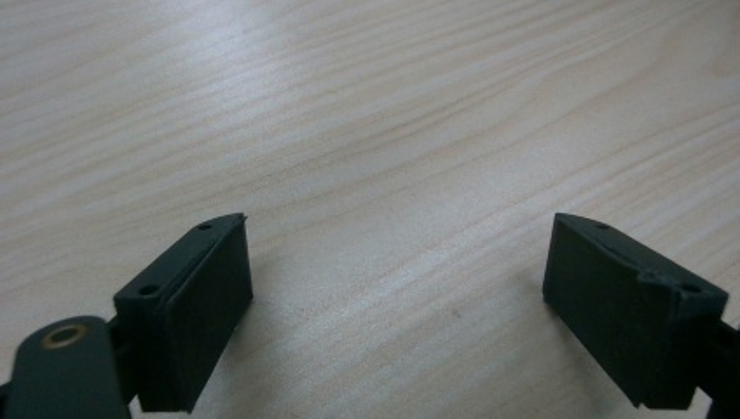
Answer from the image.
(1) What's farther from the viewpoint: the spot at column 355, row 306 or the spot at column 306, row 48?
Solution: spot at column 306, row 48
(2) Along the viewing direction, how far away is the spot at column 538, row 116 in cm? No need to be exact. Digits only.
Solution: 13
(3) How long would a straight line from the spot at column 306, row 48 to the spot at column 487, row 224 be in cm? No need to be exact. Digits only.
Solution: 10
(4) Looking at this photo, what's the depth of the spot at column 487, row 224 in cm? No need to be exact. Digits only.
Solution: 11
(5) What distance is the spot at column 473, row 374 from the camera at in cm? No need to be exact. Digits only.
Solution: 9
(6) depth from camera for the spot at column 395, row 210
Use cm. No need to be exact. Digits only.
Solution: 11
